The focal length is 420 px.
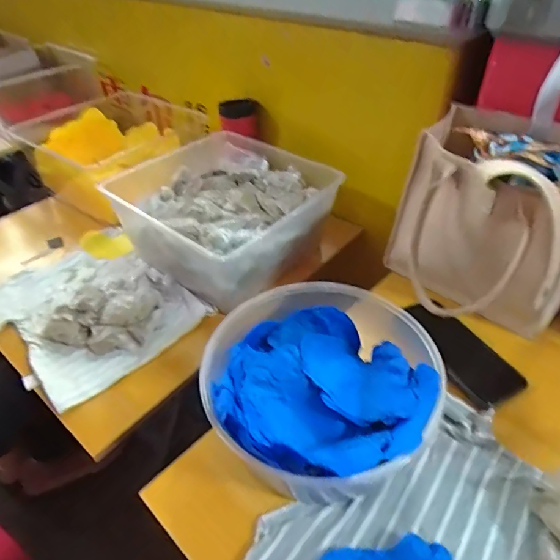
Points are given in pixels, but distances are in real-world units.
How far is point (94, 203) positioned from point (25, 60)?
76.2 cm

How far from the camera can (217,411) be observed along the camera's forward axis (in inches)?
14.11

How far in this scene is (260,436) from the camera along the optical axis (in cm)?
39.1

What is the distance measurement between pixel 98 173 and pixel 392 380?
66.0 cm

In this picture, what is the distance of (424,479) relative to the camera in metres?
0.42

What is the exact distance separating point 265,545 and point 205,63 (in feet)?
5.01

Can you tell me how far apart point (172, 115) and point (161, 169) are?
33.4 cm

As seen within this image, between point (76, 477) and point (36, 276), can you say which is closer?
point (36, 276)

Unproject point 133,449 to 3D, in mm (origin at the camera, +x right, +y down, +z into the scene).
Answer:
(-334, 386, 967)

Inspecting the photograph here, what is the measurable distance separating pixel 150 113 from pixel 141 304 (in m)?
0.71

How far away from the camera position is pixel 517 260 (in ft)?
1.46

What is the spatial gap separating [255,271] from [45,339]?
32.5cm

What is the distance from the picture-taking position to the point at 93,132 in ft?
3.35

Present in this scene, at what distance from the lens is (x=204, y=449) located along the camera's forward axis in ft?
1.51

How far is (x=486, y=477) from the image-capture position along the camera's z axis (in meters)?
0.42

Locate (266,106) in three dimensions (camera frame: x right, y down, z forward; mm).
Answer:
(-26, -348, 849)

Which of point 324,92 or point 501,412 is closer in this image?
point 501,412

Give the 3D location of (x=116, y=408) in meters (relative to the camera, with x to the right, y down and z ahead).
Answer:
(-0.216, 0.169, 0.560)

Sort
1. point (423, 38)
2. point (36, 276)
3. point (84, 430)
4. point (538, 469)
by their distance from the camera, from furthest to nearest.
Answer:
point (36, 276) → point (423, 38) → point (84, 430) → point (538, 469)

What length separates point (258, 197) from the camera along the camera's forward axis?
766 millimetres

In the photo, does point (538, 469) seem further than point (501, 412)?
No

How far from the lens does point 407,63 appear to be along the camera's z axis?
2.847ft

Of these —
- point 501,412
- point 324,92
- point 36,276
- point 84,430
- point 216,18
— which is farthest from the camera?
point 216,18
